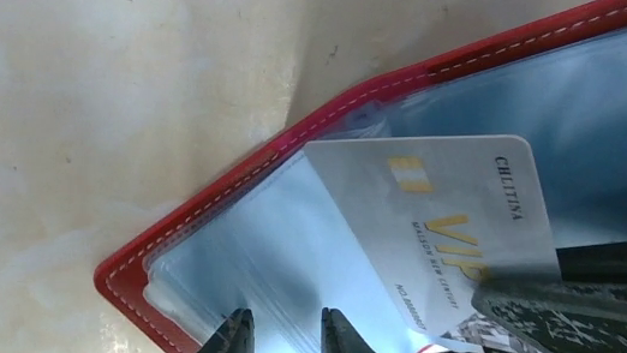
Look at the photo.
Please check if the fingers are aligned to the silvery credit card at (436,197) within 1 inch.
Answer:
No.
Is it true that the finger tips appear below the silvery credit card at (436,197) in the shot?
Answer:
Yes.
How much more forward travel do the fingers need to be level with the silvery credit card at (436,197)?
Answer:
Approx. 0.7 centimeters.
